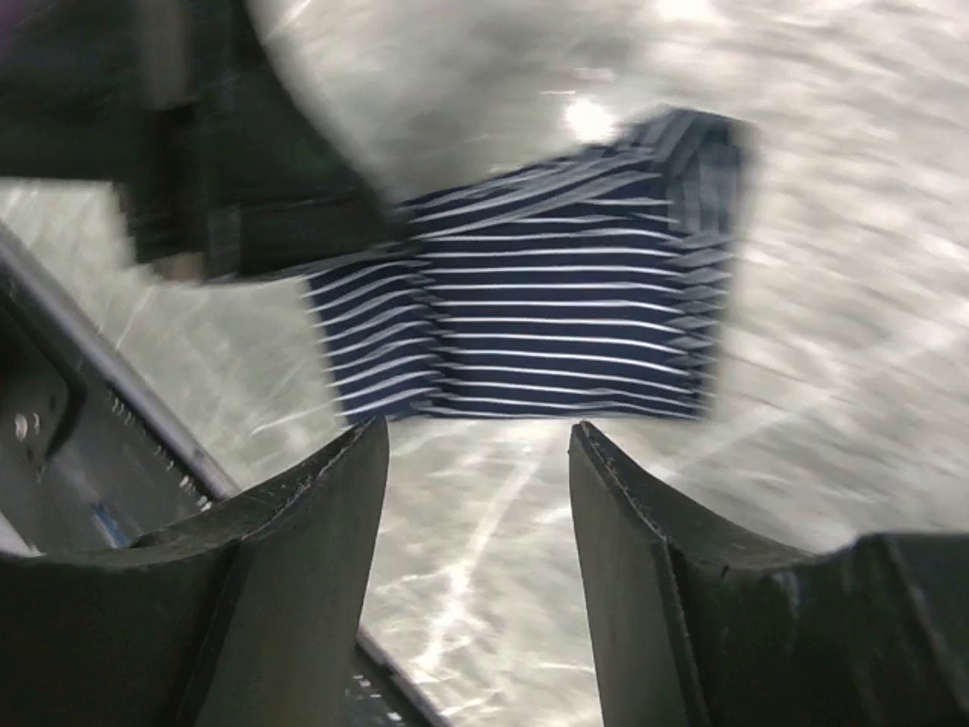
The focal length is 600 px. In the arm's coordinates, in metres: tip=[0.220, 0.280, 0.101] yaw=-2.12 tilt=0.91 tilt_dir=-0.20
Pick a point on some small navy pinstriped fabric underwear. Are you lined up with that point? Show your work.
Small navy pinstriped fabric underwear: at (560, 288)
Spot straight below the gripper: (579, 400)
Gap right in the image ≈ -0.008 m
Gap up in the image ≈ 0.043 m
Image right, in the arm's axes = (cos(yaw), sin(yaw)) = (cos(-2.12), sin(-2.12)) = (-0.522, -0.853)
Image up, in the arm's axes = (-sin(yaw), cos(yaw)) = (0.853, -0.522)
Move = gap right * image right + gap up * image up = -0.008 * (-0.522, -0.853) + 0.043 * (0.853, -0.522) = (0.041, -0.016) m
Goal = tip + move = (0.220, 0.280) + (0.041, -0.016) = (0.261, 0.264) m
Distance to move = sqrt(0.041^2 + (-0.016)^2) = 0.044 m
Lined up (within 0.02 m)? 0.044 >= 0.02, so no
